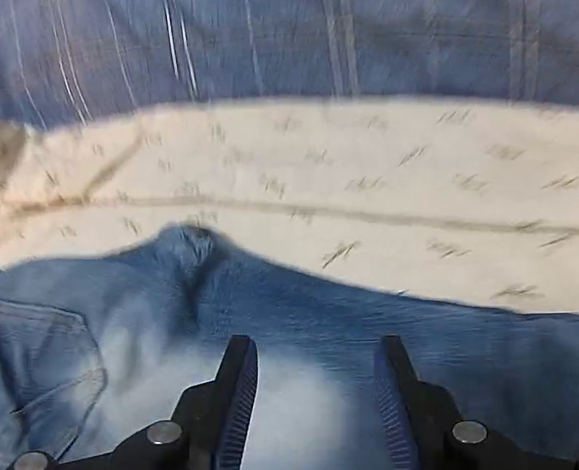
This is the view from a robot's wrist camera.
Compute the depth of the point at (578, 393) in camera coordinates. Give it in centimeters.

approximately 17.3 centimeters

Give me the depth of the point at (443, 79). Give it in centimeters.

approximately 34.2 centimeters

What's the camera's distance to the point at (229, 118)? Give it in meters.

approximately 0.399 meters

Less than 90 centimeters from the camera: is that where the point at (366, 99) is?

yes

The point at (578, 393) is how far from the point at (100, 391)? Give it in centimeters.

approximately 25.0 centimeters

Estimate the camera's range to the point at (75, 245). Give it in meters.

approximately 0.360 meters

